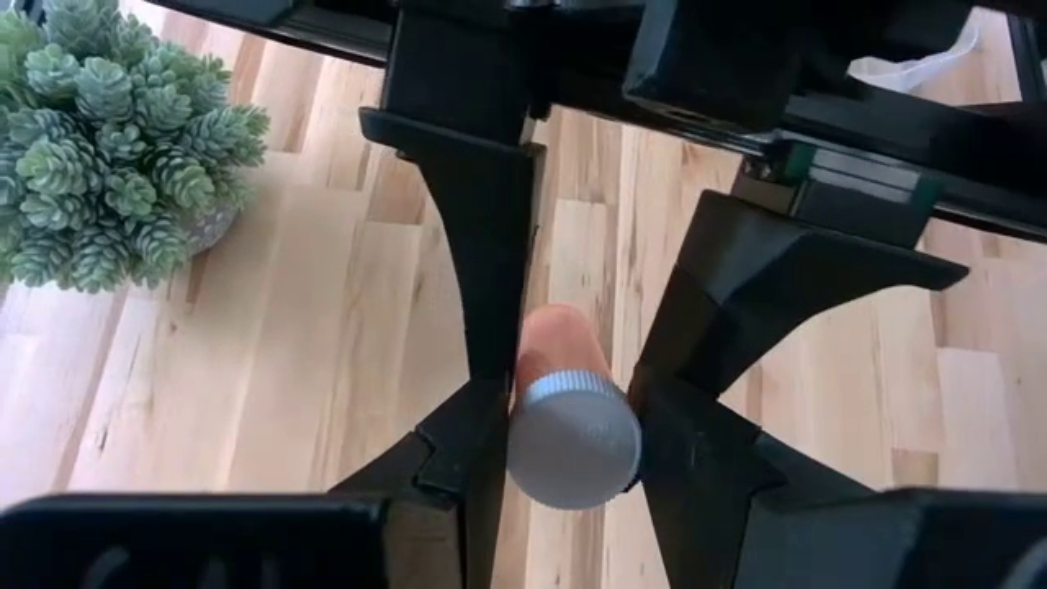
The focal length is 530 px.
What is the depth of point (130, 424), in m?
0.315
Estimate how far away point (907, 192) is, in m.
0.108
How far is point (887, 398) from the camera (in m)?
0.346
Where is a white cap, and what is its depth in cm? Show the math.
Pixel: (576, 442)
Edge pixels: (574, 370), (574, 508)
Span in pixels = 508 - 370 = 138 px
True span ≈ 2.6 cm
Distance from the camera = focal length × true span / span in pixels = 530 × 2.6 / 138 = 10.0 cm
